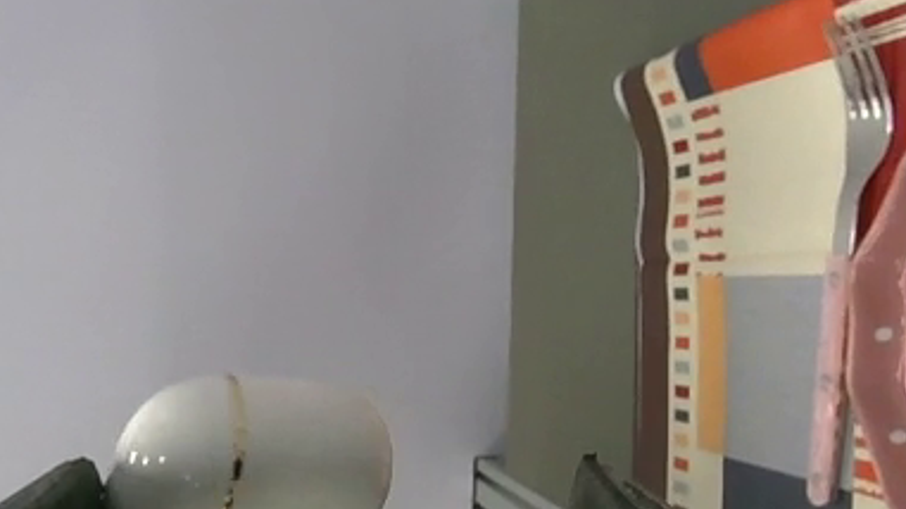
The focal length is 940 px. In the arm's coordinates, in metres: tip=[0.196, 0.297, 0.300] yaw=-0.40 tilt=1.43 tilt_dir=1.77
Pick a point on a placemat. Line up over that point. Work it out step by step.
Placemat: pixel (738, 110)
Going straight down, the gripper lands at: (342, 481)
Offset right in the image ~ -0.253 m (measured in the arm's xy plane; from this camera angle, the point appears right of the landing spot)
Offset up in the image ~ 0.174 m
Image right, in the arm's axes = (cos(yaw), sin(yaw)) = (cos(-0.40), sin(-0.40)) = (0.921, -0.389)
Image up, in the arm's axes = (-sin(yaw), cos(yaw)) = (0.389, 0.921)
Move = offset right * image right + offset up * image up = -0.253 * (0.921, -0.389) + 0.174 * (0.389, 0.921) = (-0.165, 0.259) m
Goal = tip + move = (0.196, 0.297) + (-0.165, 0.259) = (0.031, 0.556) m
Distance to move = sqrt((-0.165)**2 + 0.259**2) = 0.307 m
Lined up before moving (within 0.02 m)? 0.307 >= 0.02, so no
